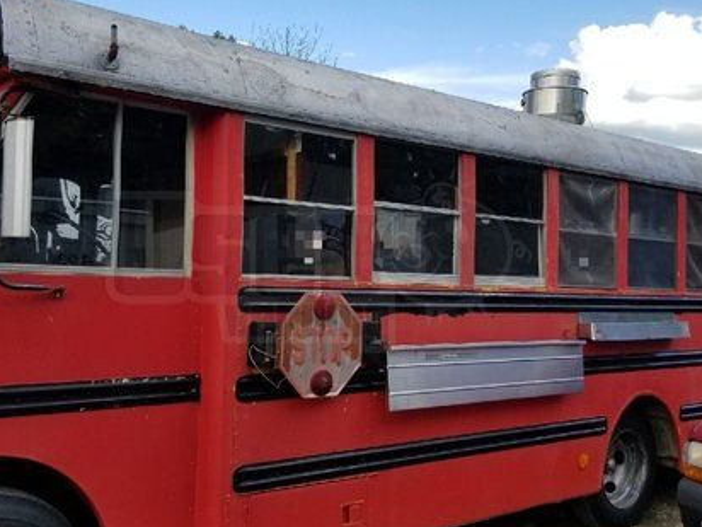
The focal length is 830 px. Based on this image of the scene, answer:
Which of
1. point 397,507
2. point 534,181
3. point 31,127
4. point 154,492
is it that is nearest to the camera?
point 31,127

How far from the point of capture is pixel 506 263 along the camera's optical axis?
4722mm

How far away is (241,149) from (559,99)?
3.21 m

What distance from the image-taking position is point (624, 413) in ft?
18.0

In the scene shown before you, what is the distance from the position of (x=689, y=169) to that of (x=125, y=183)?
4314 millimetres

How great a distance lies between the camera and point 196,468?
11.4 ft

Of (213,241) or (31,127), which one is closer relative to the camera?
(31,127)

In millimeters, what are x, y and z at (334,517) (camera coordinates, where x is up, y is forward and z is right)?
(-1155, 3789, -75)

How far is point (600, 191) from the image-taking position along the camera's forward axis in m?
5.33

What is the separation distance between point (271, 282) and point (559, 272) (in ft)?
6.83

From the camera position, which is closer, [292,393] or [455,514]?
[292,393]

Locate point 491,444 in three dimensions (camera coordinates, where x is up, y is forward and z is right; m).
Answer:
(-0.97, 4.51, 0.75)

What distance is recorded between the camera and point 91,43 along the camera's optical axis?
3216mm

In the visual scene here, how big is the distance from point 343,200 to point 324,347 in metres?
0.71

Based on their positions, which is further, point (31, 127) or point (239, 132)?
point (239, 132)

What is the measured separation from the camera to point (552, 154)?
196 inches

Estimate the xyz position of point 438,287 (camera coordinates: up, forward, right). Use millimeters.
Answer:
(-122, 4287, 449)

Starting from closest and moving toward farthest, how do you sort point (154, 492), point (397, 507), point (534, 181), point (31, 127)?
point (31, 127), point (154, 492), point (397, 507), point (534, 181)

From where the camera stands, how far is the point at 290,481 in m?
3.62

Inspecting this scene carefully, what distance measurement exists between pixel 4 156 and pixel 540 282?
309cm

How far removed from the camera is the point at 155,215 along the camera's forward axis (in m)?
3.45

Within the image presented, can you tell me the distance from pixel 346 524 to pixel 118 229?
170 centimetres

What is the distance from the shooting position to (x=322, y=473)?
3751 millimetres
